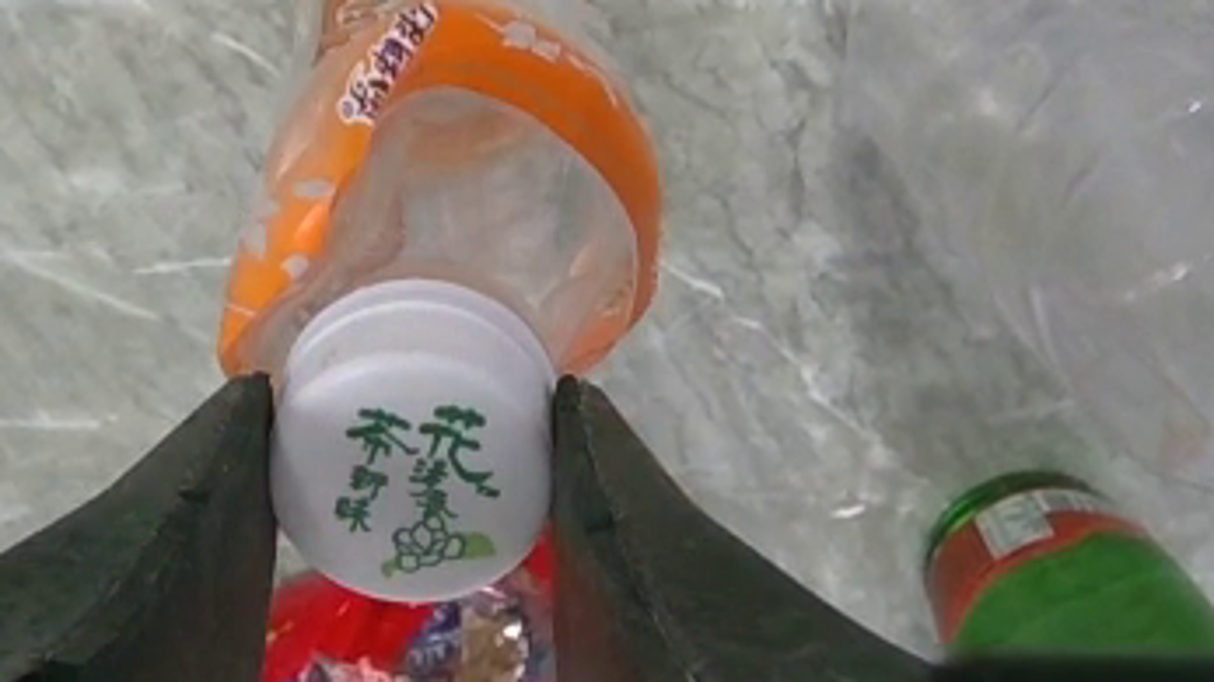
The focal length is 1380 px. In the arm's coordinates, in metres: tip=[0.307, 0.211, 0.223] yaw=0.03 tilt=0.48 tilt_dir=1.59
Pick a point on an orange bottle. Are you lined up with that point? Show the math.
Orange bottle: pixel (453, 236)
Spot straight below the gripper: (410, 414)
Gap right in the picture ≈ 0.004 m
Gap up in the picture ≈ 0.014 m
Picture right, in the arm's axes = (cos(yaw), sin(yaw)) = (cos(0.03), sin(0.03)) = (1.000, 0.030)
Picture up, in the arm's axes = (-sin(yaw), cos(yaw)) = (-0.030, 1.000)
Move = gap right × picture right + gap up × picture up = 0.004 × (1.000, 0.030) + 0.014 × (-0.030, 1.000) = (0.004, 0.014) m
Goal = tip + move = (0.307, 0.211) + (0.004, 0.014) = (0.311, 0.225) m
Distance to move = √(0.004² + 0.014²) = 0.015 m
Lined up (within 0.02 m)? 0.015 < 0.02, so yes
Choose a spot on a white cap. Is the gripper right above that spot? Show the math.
White cap: pixel (414, 389)
Spot straight below the gripper: (410, 414)
Gap right in the picture ≈ 0.001 m
Gap up in the picture ≈ 0.008 m
Picture right, in the arm's axes = (cos(yaw), sin(yaw)) = (cos(0.03), sin(0.03)) = (1.000, 0.030)
Picture up, in the arm's axes = (-sin(yaw), cos(yaw)) = (-0.030, 1.000)
Move = gap right × picture right + gap up × picture up = 0.001 × (1.000, 0.030) + 0.008 × (-0.030, 1.000) = (0.001, 0.008) m
Goal = tip + move = (0.307, 0.211) + (0.001, 0.008) = (0.308, 0.219) m
Distance to move = √(0.001² + 0.008²) = 0.008 m
Lined up (within 0.02 m)? 0.008 < 0.02, so yes
